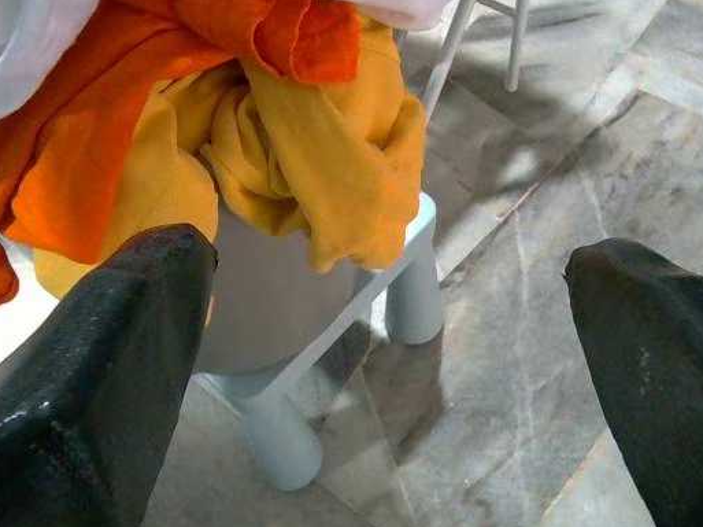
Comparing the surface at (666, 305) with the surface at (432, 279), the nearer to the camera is the surface at (666, 305).
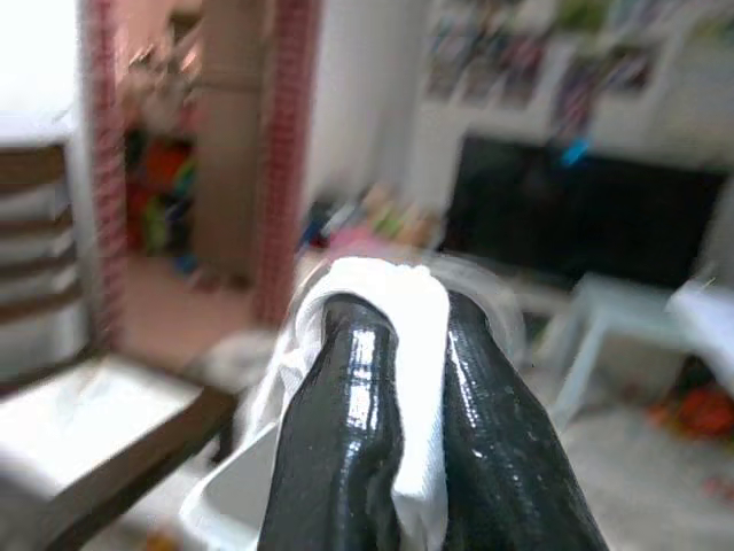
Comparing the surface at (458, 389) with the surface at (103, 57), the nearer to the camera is the surface at (458, 389).
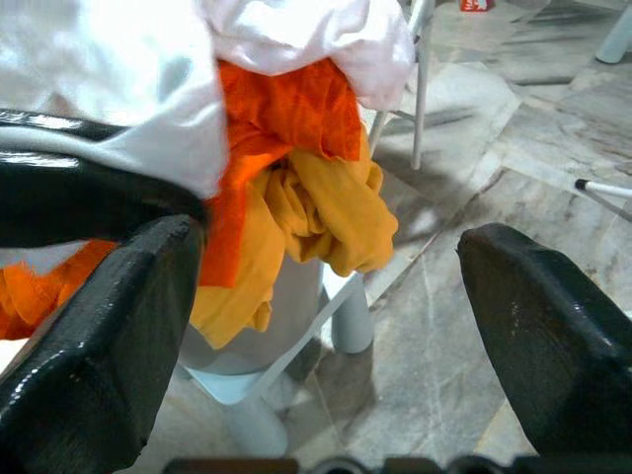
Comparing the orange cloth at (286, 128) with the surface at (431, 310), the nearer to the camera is the orange cloth at (286, 128).
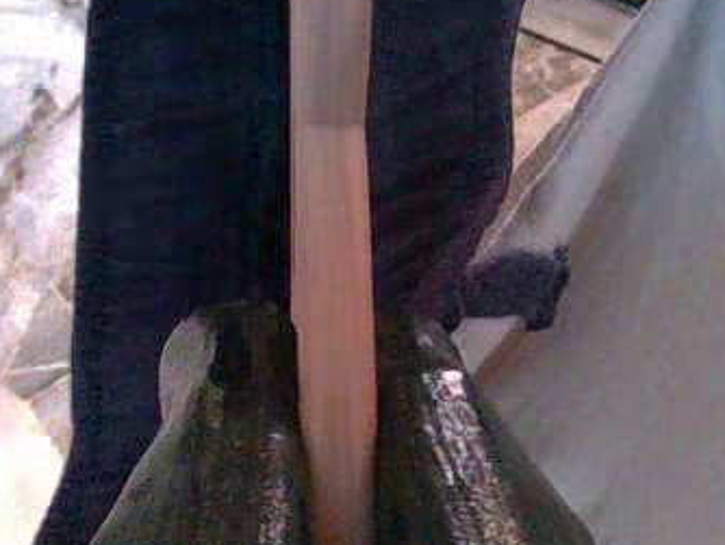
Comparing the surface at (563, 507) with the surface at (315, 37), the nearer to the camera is the surface at (563, 507).
